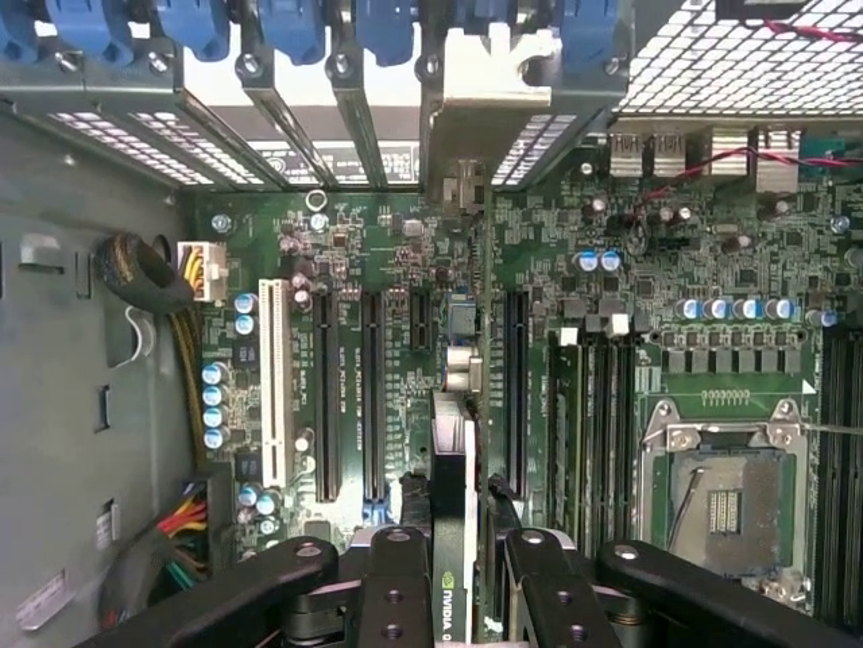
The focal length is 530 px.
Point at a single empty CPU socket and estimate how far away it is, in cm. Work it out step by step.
Pixel: (722, 506)
Opposite edges: (641, 489), (807, 489)
Apparent size = 807 - 641 = 166 px
Actual size ≈ 7.6 cm
Distance from the camera = focal length * actual size / apparent size = 530 * 7.6 / 166 = 24.3 cm
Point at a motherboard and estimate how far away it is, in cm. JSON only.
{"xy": [405, 258], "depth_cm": 22.9}
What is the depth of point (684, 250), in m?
0.231
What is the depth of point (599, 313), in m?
0.228
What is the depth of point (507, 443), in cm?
23.1
